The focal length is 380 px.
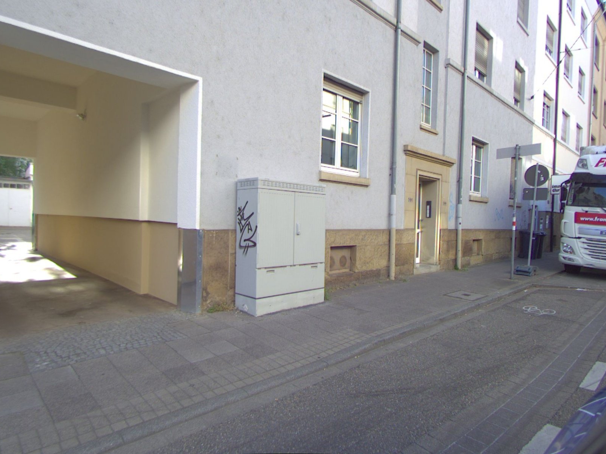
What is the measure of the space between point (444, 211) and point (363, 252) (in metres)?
3.74

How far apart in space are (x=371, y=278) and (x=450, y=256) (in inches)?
152

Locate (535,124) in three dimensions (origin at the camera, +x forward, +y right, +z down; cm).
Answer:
(1598, 966, -413)

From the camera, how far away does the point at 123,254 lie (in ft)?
22.5

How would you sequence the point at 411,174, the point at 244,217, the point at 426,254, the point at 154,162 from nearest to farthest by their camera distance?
the point at 244,217 → the point at 154,162 → the point at 411,174 → the point at 426,254

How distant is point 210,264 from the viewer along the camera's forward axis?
5.17 m

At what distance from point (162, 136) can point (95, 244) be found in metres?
3.67

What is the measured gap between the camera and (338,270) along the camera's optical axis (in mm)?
7376

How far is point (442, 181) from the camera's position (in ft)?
33.3

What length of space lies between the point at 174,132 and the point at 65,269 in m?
4.83

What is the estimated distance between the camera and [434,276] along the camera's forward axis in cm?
893

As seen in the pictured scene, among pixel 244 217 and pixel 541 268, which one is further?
pixel 541 268

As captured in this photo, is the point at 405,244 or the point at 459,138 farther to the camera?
the point at 459,138

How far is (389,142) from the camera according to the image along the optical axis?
8288 mm

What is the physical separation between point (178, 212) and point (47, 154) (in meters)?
8.43

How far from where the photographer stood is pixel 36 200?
12159mm

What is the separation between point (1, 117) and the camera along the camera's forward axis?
11432 mm

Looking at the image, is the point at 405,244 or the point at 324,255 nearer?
the point at 324,255

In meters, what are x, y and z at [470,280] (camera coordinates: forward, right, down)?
(8.68, 3.80, 1.16)

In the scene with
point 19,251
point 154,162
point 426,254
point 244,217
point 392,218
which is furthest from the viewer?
point 19,251

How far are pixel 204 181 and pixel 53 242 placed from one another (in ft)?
27.2

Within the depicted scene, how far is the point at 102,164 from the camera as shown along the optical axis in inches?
293

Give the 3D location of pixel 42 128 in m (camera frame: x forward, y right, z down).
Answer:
(11.44, -8.15, -2.96)
